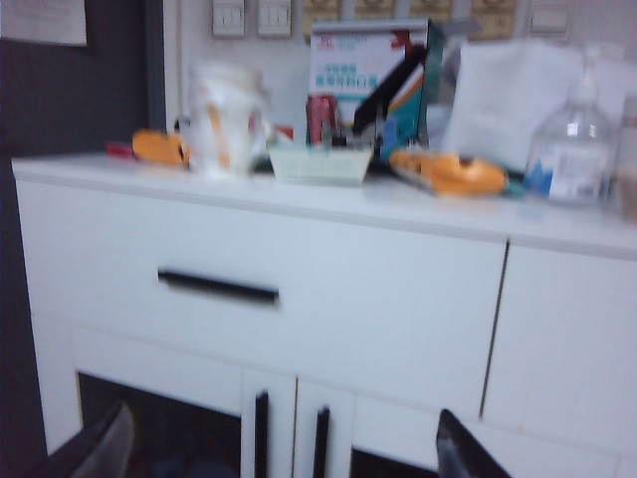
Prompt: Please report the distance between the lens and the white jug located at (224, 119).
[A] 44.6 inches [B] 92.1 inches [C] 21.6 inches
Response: [C]

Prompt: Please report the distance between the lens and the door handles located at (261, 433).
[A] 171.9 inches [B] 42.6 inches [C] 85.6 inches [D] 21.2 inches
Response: [D]

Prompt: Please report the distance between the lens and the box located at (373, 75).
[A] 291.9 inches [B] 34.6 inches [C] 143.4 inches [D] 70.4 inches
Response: [B]

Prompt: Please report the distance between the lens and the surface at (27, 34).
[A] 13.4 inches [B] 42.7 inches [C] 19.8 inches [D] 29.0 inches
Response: [B]

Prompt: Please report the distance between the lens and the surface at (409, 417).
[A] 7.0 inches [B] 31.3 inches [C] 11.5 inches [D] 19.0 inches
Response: [D]

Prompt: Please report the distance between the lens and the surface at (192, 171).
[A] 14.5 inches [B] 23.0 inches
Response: [B]

